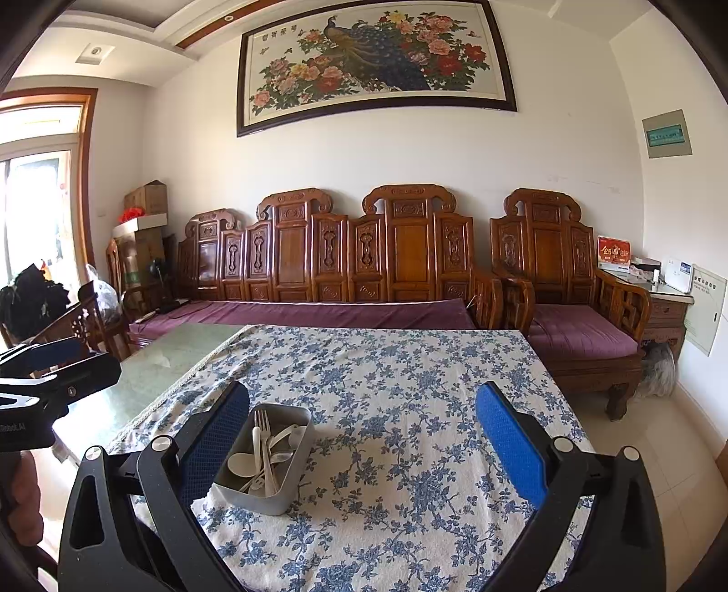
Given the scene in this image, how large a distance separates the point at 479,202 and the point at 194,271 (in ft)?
6.600

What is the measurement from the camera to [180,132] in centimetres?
160.7

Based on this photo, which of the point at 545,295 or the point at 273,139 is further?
the point at 273,139

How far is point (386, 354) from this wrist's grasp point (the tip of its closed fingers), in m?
0.655

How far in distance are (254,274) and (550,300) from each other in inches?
71.91

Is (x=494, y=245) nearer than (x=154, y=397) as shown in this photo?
No

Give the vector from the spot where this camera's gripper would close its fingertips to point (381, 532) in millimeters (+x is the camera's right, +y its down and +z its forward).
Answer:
(25, 268, 161)

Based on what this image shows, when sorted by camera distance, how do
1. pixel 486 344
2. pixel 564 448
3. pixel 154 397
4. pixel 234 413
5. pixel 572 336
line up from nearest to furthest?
pixel 564 448, pixel 234 413, pixel 154 397, pixel 486 344, pixel 572 336

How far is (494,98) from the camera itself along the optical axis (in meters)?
1.164

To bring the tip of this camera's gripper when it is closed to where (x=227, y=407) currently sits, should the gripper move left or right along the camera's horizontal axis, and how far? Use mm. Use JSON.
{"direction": "left", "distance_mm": 51}

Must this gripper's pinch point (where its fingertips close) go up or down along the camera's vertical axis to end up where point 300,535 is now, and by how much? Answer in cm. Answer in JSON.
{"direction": "down", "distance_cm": 27.7}

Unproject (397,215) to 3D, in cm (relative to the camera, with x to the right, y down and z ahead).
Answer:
(19.4, -51.0, 149.5)

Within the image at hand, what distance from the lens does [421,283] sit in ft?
4.935

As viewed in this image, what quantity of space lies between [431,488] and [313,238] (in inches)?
58.51

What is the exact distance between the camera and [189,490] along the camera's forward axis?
0.058 meters

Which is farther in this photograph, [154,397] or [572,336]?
[572,336]

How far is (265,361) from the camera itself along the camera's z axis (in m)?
0.762

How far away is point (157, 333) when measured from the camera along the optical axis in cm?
133.3

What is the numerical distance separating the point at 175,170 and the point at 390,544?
257.7cm

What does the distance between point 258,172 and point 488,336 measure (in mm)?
1676

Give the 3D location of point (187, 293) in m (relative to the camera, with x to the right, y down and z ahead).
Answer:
(-1.361, -0.105, 1.873)

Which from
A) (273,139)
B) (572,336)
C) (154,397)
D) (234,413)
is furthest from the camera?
(273,139)

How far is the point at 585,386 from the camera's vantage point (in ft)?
2.754

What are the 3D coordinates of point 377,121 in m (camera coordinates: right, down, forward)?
(0.090, -1.088, 1.385)

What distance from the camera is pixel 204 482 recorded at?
66 mm

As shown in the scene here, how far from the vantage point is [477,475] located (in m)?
0.363

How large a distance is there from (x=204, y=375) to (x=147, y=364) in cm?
28.7
